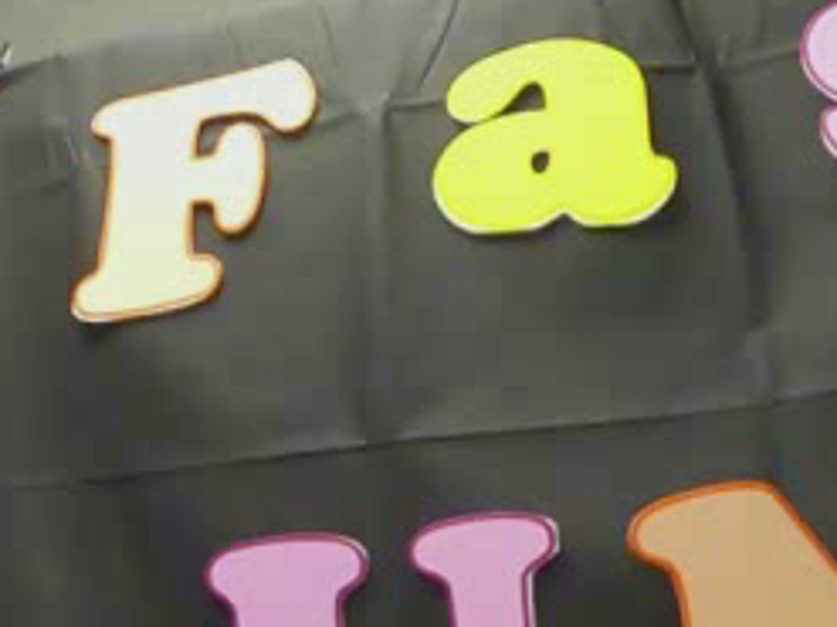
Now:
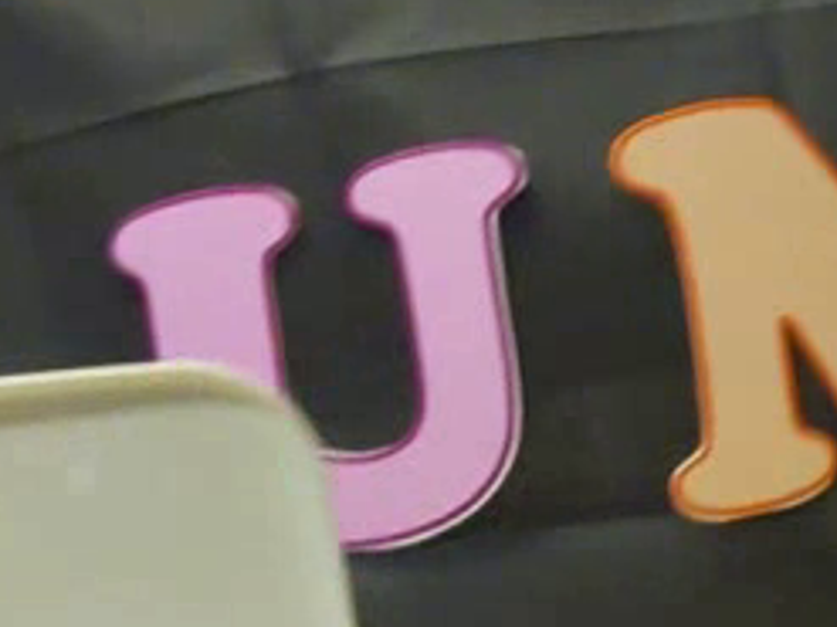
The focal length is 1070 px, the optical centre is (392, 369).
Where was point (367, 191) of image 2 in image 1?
[427, 549]
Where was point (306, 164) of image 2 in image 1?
[377, 521]
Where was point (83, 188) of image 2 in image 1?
[186, 518]
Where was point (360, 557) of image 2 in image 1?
out of view
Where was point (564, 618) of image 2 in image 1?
out of view
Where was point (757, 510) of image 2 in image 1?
out of view
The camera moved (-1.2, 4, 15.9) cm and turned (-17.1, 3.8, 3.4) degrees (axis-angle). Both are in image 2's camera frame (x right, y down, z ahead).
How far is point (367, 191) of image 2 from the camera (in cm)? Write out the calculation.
Match in image 1: (427, 549)
Lens distortion: too large to triangulate
Depth by eye ≈ 81.0 cm
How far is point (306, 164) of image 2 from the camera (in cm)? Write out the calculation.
Match in image 1: (377, 521)
Lens distortion: too large to triangulate
Depth by eye ≈ 82.5 cm
